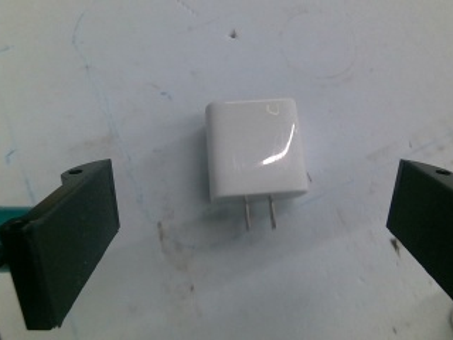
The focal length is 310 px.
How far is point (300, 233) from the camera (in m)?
0.16
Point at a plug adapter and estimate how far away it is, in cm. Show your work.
Location: (255, 150)
Opposite edges: (209, 167), (304, 161)
Apparent size = √((304 − 209)² + (167 − 161)²) = 95 px
True size ≈ 4.5 cm
Depth = focal length × true size ÷ apparent size = 310 × 4.5 ÷ 95 = 14.7 cm
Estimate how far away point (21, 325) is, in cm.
14.8
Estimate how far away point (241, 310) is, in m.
0.15
